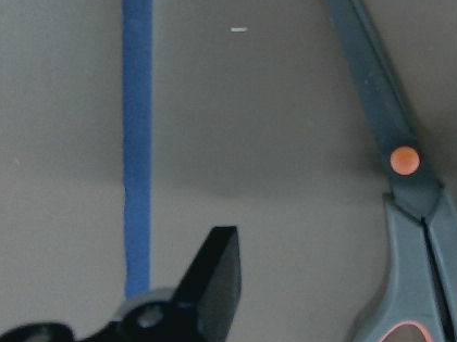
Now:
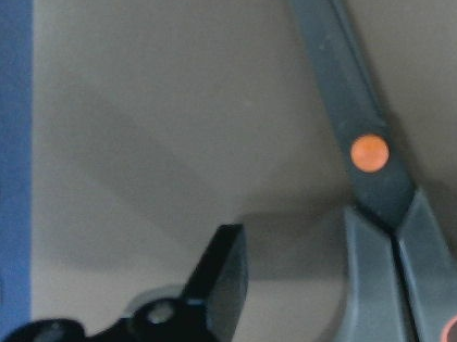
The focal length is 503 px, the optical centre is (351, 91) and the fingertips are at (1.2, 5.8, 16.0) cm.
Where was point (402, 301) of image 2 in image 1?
[433, 274]
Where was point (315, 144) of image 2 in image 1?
[360, 147]
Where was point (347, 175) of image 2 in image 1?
[387, 176]
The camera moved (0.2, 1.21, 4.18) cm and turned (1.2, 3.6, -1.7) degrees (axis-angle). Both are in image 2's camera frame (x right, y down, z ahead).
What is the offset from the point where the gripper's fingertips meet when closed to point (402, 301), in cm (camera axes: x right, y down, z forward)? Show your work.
In image 1: (433, 274)
Lens distortion: small
Without the rotation = (433, 274) rotated by (-1.2, -3.6, 1.7) degrees = (396, 286)
Parallax in y = 286 - 301 = -15 px
Pixels from centre = 286 - 91 = 195 px
Depth = (focal length * move down - pixels from centre * move ahead) / parallax = (503 * 1.21 - 195 * 4.18) / (-15) = (608.63 - 815.1) / (-15) = -206.47 / (-15) = 13.8 cm
Right of the camera = (x - centre x) * depth / focal length = (402 - 351) * 13.8 / 503 = 1.4 cm
Down from the camera = (y - centre y) * depth / focal length = (301 - 91) * 13.8 / 503 = 5.8 cm
Offset = (right, down, depth) - fingertips = (1.4, 5.8, 13.8) - (1.2, 5.8, 16.0) = (0.2, 0.0, -2.2) cm
If I closed now, would that point be between the fingertips? yes
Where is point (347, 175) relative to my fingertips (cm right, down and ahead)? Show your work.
In image 1: (387, 176)
Lens distortion: small, but the point shifts too little to triangulate reliably
Estimated depth ≈ 14.4 cm
Right of the camera = (x - centre x) * depth / focal length = (347 - 351) * 14.4 / 503 = -0.1 cm
Down from the camera = (y - centre y) * depth / focal length = (175 - 91) * 14.4 / 503 = 2.4 cm
Offset = (right, down, depth) - fingertips = (-0.1, 2.4, 14.4) - (1.2, 5.8, 16.0) = (-1.3, -3.4, -1.6) cm
If I closed now, would that point be between the fingertips? no
